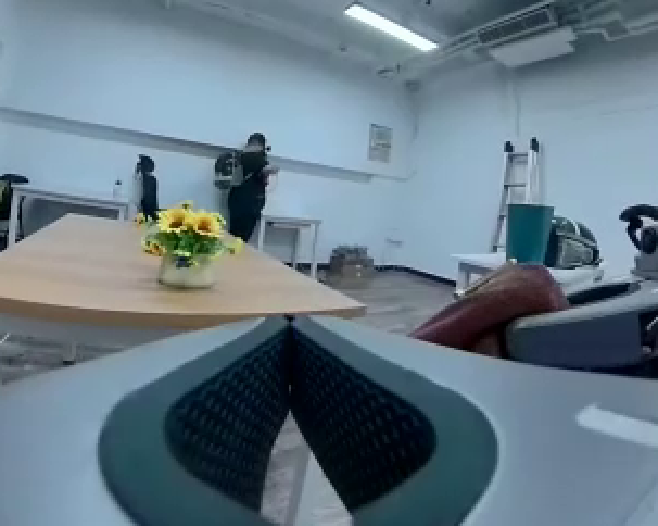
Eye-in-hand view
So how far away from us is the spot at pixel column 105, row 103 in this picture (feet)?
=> Estimated at 9.0 feet.
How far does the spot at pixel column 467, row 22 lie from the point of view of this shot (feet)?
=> 11.0 feet, roughly.
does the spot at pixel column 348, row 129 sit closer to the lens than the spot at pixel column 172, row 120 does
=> No
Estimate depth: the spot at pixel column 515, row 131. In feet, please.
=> Approximately 12.2 feet.
